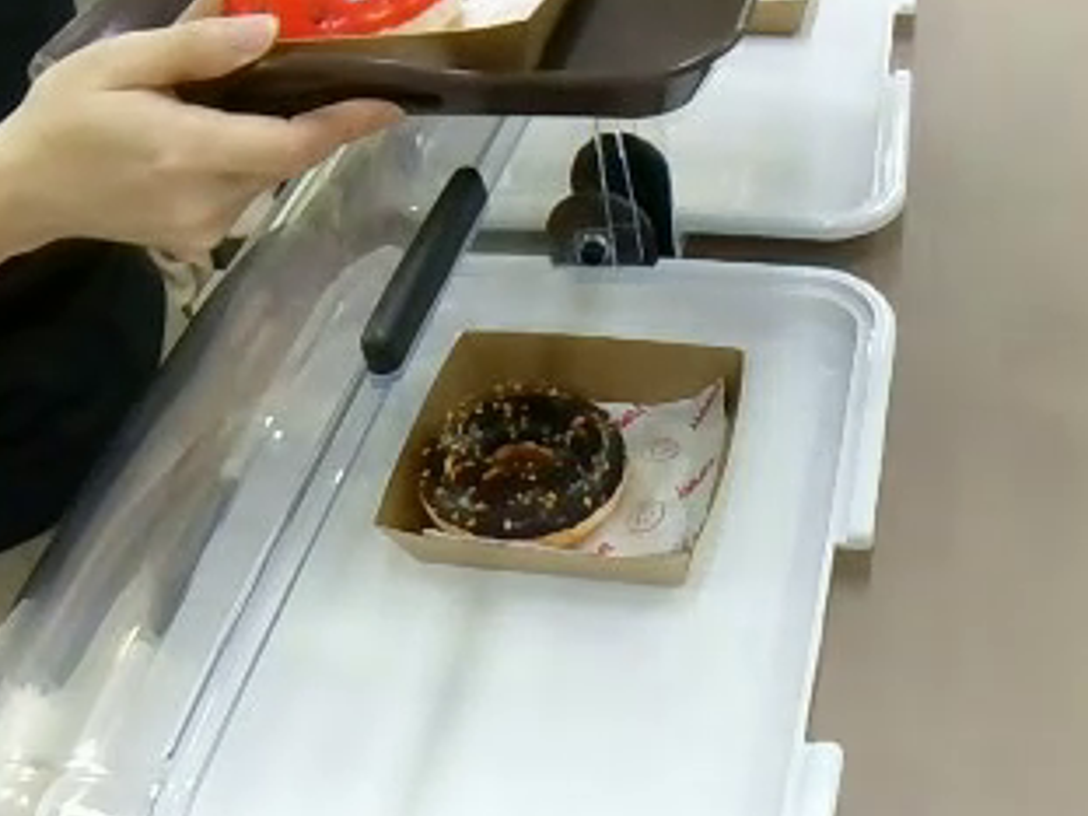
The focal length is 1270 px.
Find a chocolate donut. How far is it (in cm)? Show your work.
Location: (526, 464)
Edge pixels: (426, 453), (621, 473)
Span in the image = √((621 − 426)² + (473 − 453)²) = 196 px
Physical span ≈ 9.0 cm
Distance = focal length × physical span / span in the image = 1270 × 9.0 / 196 = 58.3 cm
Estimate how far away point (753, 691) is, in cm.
49.9
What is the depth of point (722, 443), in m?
0.573
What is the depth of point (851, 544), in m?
0.519
